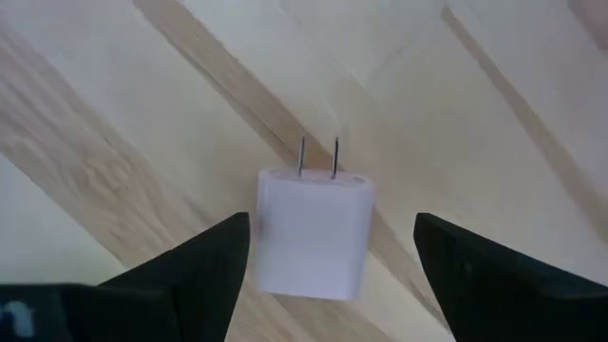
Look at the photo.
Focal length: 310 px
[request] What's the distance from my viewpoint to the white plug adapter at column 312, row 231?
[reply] 117 millimetres.
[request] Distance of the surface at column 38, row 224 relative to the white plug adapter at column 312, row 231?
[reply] 135 millimetres.
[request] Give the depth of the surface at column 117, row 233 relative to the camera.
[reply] 147 millimetres.
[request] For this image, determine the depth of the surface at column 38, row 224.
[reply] 147 millimetres.
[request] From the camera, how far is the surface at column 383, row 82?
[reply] 132 millimetres.
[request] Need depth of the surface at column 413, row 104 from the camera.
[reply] 134 millimetres.
